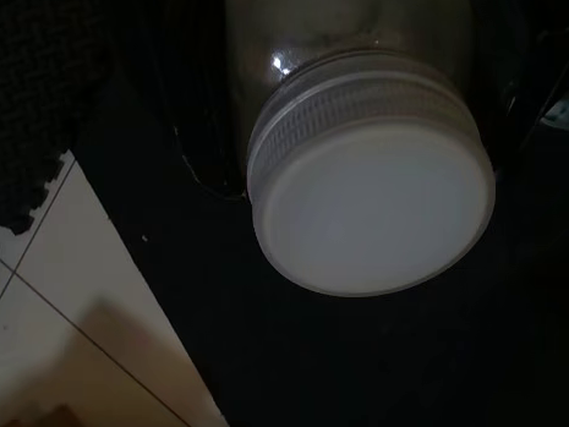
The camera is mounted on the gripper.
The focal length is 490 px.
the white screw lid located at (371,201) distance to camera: 7 centimeters
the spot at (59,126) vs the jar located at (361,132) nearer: The jar located at (361,132)
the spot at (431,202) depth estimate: 7 centimeters
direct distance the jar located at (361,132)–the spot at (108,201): 71 centimeters
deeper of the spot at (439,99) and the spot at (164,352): The spot at (164,352)
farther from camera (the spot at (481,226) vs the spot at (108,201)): The spot at (108,201)
